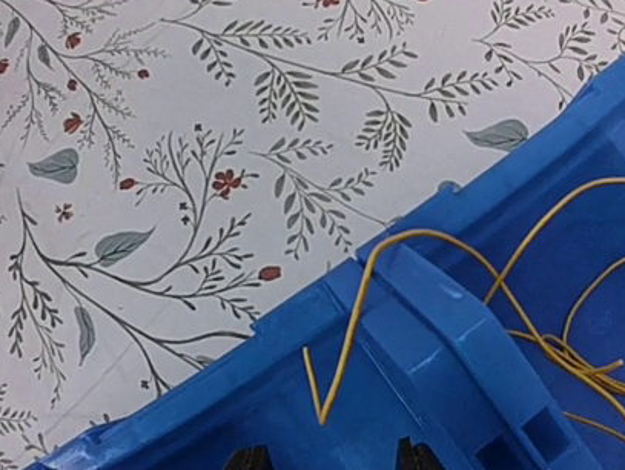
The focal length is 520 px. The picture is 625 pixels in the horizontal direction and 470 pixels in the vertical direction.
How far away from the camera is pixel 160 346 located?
8.90 inches

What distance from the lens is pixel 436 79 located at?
242mm

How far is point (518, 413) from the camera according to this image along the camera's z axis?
0.325ft

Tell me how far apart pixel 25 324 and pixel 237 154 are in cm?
13.8

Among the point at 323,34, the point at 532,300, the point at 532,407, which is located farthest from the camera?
the point at 323,34

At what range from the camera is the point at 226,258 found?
0.23 metres

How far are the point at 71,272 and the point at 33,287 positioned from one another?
2.5cm

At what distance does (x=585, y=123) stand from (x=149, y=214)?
193mm

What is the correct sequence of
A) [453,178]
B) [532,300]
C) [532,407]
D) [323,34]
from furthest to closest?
[323,34] > [453,178] > [532,300] > [532,407]

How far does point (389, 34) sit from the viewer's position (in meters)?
0.25

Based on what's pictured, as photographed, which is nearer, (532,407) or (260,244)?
(532,407)

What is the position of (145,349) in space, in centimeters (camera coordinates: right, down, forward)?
(-7.6, 5.2, 22.6)

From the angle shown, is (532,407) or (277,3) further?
(277,3)

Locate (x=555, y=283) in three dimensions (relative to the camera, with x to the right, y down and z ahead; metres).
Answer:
(0.105, 0.022, 0.211)

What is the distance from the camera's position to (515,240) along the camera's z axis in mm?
215

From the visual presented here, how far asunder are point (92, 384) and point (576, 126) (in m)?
0.23

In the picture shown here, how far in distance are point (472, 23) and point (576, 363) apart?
0.570 ft

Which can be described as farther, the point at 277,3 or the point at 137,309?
the point at 277,3

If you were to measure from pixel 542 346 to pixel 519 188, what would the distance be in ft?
0.25

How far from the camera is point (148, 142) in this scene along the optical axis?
0.25 metres

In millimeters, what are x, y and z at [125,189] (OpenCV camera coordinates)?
(-92, -21, 244)

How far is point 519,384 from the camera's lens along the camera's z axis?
10.0 cm

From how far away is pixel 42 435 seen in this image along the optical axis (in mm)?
221
